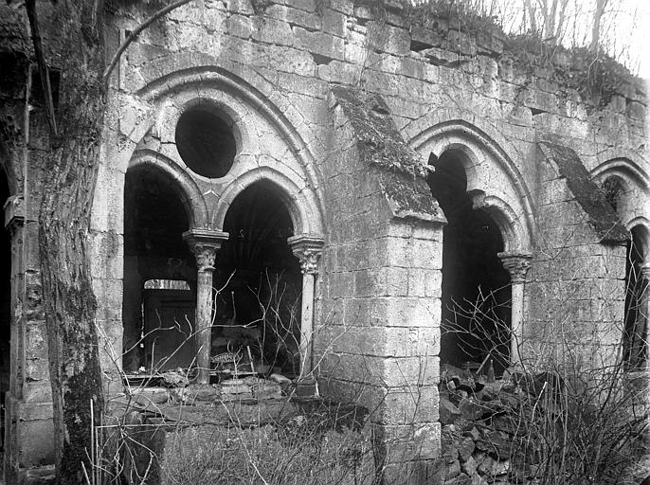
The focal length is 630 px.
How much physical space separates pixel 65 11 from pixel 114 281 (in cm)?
208

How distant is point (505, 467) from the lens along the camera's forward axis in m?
5.91

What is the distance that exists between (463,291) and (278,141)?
5.20 m

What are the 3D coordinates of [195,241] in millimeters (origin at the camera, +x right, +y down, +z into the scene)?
(-1199, -13, 5820)

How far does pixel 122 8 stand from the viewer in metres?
5.47

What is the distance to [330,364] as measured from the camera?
20.2 ft

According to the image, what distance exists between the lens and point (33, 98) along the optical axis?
16.0ft

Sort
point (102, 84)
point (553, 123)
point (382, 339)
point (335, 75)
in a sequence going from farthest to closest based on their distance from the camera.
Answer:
point (553, 123) > point (335, 75) > point (382, 339) > point (102, 84)

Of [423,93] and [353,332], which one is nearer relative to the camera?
[353,332]

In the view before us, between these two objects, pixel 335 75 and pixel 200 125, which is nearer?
pixel 335 75

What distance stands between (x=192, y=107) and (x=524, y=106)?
4.20 meters

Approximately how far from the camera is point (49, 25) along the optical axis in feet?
16.3

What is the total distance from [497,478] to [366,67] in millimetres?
4317

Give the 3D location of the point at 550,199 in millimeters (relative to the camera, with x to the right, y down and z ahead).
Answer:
(2741, -523, 7617)

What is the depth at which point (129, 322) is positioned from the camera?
9133 mm

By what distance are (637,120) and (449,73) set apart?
3.46m

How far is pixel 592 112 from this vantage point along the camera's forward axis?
839 centimetres

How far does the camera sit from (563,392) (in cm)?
321

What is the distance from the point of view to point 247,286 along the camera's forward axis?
31.3 feet

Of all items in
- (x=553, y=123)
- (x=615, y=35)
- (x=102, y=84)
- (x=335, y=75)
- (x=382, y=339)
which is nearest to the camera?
(x=102, y=84)

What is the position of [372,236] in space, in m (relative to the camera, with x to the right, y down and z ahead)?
(0.43, -0.06, 5.64)

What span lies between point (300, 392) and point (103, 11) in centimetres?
378

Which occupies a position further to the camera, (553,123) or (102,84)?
(553,123)
